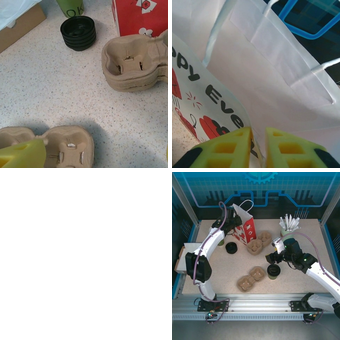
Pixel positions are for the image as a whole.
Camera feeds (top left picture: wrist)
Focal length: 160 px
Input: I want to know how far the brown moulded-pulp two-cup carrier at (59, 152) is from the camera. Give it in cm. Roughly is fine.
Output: 33
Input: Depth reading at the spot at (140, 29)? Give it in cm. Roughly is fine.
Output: 33
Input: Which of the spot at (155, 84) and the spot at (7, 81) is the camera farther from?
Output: spot at (7, 81)
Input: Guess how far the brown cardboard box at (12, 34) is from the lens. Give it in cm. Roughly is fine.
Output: 51
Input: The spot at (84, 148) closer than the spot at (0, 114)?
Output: yep
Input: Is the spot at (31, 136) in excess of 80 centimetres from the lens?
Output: nope
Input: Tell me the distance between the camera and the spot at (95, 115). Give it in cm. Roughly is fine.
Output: 35
